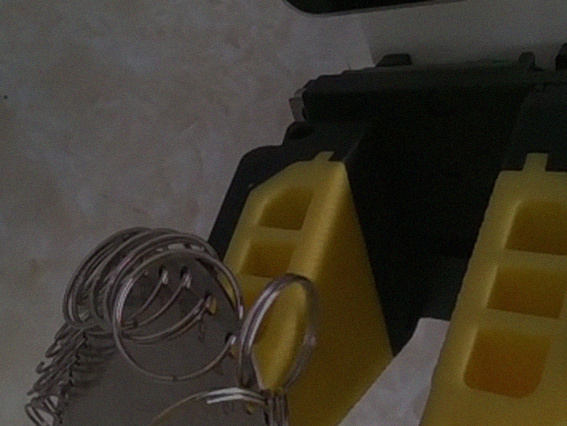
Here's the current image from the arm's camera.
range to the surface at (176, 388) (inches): 4.3
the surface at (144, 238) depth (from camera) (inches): 4.8
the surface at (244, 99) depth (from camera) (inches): 20.8
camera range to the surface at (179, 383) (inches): 4.4
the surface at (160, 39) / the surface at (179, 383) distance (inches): 18.2
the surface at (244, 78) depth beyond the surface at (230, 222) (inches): 16.1
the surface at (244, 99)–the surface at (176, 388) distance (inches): 17.1
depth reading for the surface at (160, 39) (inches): 20.9
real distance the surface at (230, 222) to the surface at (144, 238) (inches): 0.7
